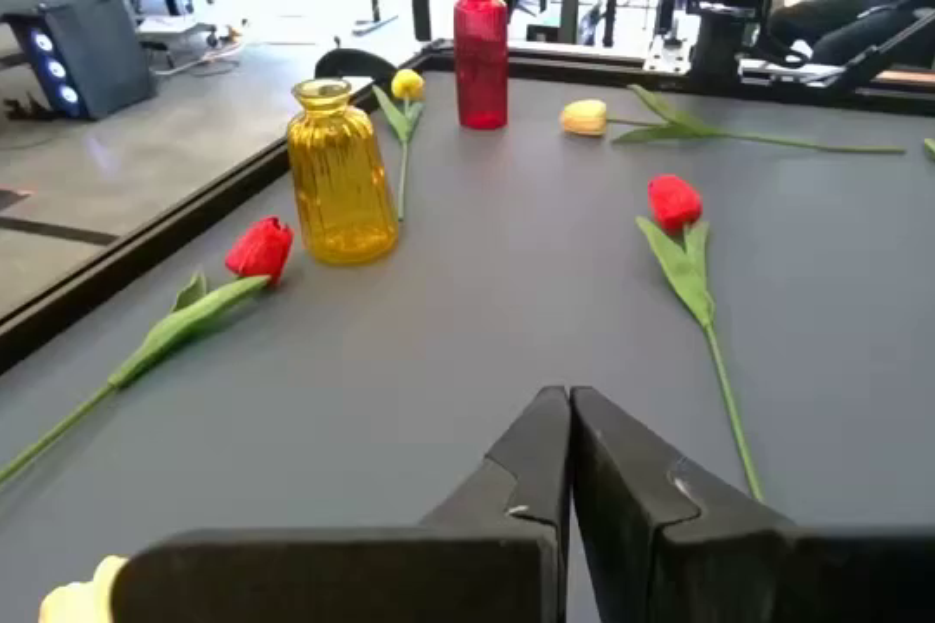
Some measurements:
Operator: Suppose the right side of the image were blacked out. Would the broad green leaf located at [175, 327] be hidden?
a: yes
b: no
Robot: b
Operator: Compared with the spot now at the image centre, does the broad green leaf slip out of the picture earlier or later when the camera turns left?
a: earlier
b: later
Robot: b
